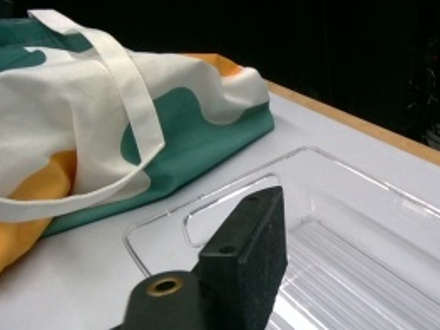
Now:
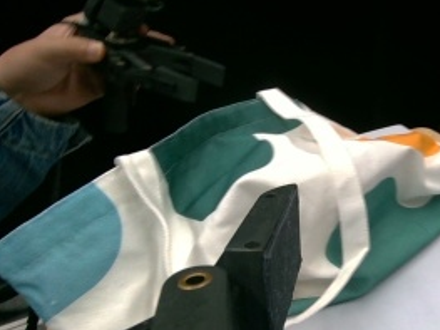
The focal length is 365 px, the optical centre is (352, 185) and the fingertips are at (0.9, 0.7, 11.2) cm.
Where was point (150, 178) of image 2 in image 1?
out of view
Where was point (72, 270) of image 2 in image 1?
out of view
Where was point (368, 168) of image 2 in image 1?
[156, 74]
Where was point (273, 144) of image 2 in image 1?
[46, 53]
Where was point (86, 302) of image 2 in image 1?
out of view
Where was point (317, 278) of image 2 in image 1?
[111, 175]
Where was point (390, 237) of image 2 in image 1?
[196, 145]
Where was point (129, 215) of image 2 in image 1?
out of view
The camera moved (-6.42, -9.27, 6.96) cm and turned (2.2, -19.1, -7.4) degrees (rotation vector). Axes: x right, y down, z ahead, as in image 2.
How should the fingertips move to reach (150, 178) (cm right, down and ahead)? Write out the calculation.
Match in image 1: out of view, so can't triangulate
Depth ≈ 26.3 cm
Right of the camera = (x - centre x) · depth / focal length = (150 - 352) · 26.3 / 365 = -14.6 cm
Down from the camera = (y - centre y) · depth / focal length = (178 - 185) · 26.3 / 365 = -0.5 cm
Offset = (right, down, depth) - fingertips = (-14.6, -0.5, 26.3) - (0.9, 0.7, 11.2) = (-15.5, -1.2, 15.1) cm
Between the fingers? no
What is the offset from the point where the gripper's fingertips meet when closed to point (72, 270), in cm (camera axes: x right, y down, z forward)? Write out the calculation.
Match in image 1: out of view, so can't triangulate
Depth ≈ 24.2 cm
Right of the camera ≈ -18.8 cm
Down from the camera ≈ 5.7 cm
Offset = (right, down, depth) - fingertips = (-18.8, 5.7, 24.2) - (0.9, 0.7, 11.2) = (-19.7, 5.0, 13.0) cm
Between the fingers? no
